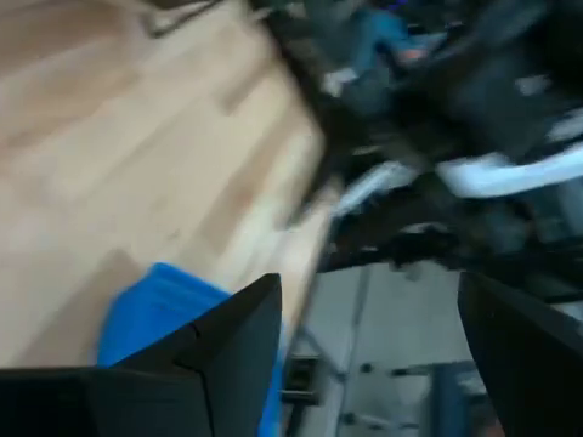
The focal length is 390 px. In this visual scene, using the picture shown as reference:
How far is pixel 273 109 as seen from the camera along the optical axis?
597 mm

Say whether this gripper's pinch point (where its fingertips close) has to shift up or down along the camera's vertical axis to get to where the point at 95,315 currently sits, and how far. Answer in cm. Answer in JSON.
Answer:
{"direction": "down", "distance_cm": 5.0}

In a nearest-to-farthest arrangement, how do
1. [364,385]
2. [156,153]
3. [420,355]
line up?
[156,153], [364,385], [420,355]

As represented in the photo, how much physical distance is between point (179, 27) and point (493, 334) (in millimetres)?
476

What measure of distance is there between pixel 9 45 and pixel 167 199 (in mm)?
157

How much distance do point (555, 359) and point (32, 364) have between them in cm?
29.3

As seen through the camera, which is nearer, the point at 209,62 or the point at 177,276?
the point at 177,276

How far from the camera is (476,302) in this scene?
90mm

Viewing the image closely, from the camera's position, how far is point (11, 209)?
0.895 ft

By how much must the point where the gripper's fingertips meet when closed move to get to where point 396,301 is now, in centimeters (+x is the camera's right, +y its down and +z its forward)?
(94.3, 74.2, 340.9)

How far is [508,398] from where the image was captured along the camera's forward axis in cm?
7.7

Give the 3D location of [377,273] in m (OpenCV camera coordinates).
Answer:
(0.733, 0.470, 3.293)

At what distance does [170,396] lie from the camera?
5.1cm

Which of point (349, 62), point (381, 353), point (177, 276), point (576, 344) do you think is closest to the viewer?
point (576, 344)

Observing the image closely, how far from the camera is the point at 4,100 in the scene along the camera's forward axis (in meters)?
0.286

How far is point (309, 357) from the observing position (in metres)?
0.454

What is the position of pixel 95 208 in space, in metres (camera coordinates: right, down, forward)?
(-0.150, -0.008, 0.321)

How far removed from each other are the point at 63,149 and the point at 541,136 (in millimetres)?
317

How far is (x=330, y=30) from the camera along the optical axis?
0.197 m

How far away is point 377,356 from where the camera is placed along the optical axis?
2922mm

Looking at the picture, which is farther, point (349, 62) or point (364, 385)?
point (364, 385)

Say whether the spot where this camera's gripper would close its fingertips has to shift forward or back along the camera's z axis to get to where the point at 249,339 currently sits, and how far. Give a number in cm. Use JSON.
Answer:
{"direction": "back", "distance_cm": 3.0}

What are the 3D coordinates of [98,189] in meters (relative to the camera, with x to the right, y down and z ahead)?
(-0.151, -0.022, 0.328)

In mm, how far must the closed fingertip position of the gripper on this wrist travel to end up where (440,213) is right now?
136

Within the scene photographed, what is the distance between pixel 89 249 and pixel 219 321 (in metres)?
0.269

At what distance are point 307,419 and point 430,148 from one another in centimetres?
32.8

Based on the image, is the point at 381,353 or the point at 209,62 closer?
the point at 209,62
